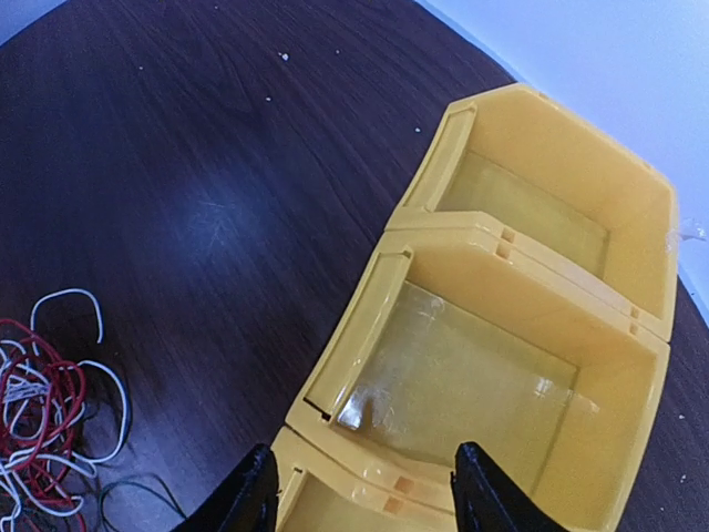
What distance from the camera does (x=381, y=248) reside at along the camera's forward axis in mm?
210

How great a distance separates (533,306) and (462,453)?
121mm

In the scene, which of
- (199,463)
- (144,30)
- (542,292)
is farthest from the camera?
(144,30)

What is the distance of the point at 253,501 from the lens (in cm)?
7.3

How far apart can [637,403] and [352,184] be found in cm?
22.8

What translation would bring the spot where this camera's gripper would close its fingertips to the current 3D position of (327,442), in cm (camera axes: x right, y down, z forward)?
(-1.6, 2.5, 6.2)

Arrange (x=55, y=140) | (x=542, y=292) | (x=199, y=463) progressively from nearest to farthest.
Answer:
(x=542, y=292) < (x=199, y=463) < (x=55, y=140)

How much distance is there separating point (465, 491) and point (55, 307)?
10.93 inches

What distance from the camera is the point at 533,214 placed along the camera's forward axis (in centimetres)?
26.6

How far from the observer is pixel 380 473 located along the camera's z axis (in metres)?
0.134

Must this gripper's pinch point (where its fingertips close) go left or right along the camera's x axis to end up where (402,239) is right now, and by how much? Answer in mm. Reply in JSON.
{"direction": "right", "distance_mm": 21}

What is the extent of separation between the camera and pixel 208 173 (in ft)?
0.829

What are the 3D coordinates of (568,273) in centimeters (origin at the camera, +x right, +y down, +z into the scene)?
(10.3, 0.5, 16.7)

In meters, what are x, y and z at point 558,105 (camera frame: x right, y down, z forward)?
(0.131, -0.104, 0.209)

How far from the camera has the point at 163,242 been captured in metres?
0.233

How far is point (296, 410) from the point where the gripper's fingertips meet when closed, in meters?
0.093

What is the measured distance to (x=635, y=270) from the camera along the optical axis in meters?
0.211

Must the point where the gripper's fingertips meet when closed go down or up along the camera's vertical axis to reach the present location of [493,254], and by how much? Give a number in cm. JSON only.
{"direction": "up", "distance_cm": 5.9}

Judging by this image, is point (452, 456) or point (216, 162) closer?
point (452, 456)

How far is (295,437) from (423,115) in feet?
0.829

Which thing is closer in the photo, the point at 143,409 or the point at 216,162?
the point at 143,409

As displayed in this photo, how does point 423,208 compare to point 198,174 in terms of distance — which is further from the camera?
point 198,174

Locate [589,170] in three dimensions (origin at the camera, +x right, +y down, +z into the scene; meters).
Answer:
(0.165, -0.067, 0.230)

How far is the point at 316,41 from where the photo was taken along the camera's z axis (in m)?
0.309

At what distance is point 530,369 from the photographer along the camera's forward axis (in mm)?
227

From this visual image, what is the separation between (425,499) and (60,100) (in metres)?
0.435

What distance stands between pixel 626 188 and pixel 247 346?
281 mm
